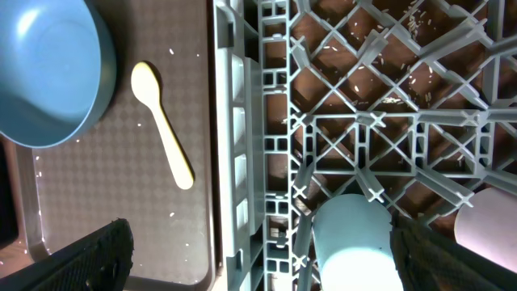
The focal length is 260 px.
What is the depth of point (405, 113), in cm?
23.5
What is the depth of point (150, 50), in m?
0.31
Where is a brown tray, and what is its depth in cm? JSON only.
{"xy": [101, 181], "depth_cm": 34.8}
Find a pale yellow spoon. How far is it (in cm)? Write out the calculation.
Position in the image: (144, 83)
Edge pixels: (136, 64), (183, 188)
Size in pixels = sqrt((183 - 136)**2 + (188 - 64)**2) = 133 px
True size ~ 15.8 cm
Depth = focal length * true size / size in pixels = 260 * 15.8 / 133 = 30.9 cm
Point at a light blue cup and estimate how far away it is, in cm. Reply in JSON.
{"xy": [58, 64], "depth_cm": 34.1}
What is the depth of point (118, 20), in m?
0.31
